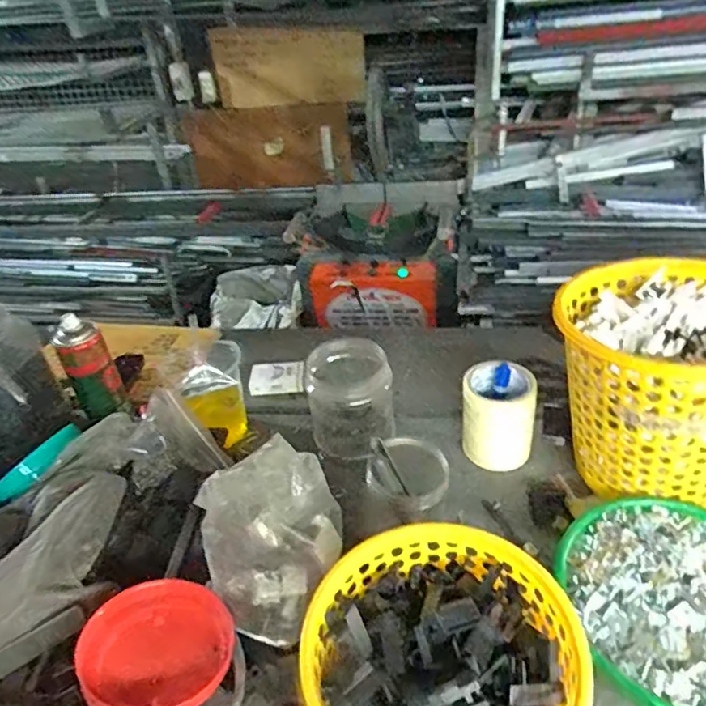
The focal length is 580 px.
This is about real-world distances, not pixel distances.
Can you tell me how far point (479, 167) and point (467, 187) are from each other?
80mm

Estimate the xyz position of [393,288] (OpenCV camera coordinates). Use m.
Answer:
(0.137, -0.215, 1.933)

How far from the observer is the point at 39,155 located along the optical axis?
1.921m

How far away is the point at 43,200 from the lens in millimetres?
1961

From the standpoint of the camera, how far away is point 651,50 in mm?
1573

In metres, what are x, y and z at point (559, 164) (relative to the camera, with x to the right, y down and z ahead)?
(0.727, -0.662, 2.032)

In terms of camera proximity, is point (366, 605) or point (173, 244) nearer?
point (366, 605)

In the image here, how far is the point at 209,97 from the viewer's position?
7.508 feet

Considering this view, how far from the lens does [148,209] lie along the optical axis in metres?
2.092

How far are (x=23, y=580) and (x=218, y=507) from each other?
204 mm

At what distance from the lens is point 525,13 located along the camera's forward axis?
1533mm

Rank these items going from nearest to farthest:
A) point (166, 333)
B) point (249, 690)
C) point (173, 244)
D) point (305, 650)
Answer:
point (305, 650) → point (249, 690) → point (166, 333) → point (173, 244)

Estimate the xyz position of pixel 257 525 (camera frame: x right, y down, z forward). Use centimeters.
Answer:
(-9.5, 17.2, 57.6)

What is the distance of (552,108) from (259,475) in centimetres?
184.4

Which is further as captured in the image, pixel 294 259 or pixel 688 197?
pixel 294 259

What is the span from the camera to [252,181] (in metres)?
2.609

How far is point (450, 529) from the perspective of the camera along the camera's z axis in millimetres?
503

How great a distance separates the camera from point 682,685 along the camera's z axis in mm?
488

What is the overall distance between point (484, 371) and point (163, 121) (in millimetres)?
1998

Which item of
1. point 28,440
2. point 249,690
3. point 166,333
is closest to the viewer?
point 249,690

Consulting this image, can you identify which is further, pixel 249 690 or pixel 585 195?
pixel 585 195

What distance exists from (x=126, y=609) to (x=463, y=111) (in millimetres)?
2269

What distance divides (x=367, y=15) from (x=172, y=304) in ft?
4.245
